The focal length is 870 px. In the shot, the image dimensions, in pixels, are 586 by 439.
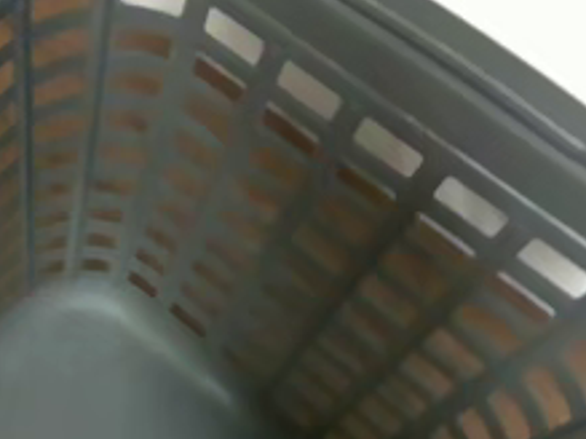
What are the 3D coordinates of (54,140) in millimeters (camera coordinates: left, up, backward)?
(105, 35, -373)

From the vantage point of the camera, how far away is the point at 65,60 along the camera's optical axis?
0.34 metres

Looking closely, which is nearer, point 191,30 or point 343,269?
point 191,30

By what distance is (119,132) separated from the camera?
378 mm

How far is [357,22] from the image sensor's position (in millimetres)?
293

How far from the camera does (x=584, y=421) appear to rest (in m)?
0.32

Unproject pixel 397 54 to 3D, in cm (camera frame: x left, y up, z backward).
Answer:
(-3.1, 5.2, -29.2)

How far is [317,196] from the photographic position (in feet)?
1.14

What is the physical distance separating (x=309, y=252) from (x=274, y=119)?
0.07m

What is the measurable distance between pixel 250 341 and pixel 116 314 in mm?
84

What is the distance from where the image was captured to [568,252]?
300mm

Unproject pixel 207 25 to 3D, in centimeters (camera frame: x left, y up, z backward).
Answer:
(3.3, 7.2, -32.8)

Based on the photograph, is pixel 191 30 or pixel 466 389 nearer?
pixel 191 30

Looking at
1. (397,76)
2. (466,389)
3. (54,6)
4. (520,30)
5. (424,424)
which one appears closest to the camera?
(397,76)

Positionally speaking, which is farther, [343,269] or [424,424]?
[424,424]

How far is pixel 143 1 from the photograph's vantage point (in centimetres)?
32.2

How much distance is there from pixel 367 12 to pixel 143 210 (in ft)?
0.56

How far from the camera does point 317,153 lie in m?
0.33

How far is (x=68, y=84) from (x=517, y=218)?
0.18 m

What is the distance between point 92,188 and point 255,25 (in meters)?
0.14

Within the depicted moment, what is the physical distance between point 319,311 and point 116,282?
136 millimetres

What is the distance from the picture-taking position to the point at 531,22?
491mm

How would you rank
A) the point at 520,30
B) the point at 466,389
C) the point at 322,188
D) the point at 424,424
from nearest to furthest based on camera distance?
the point at 322,188 → the point at 466,389 → the point at 424,424 → the point at 520,30
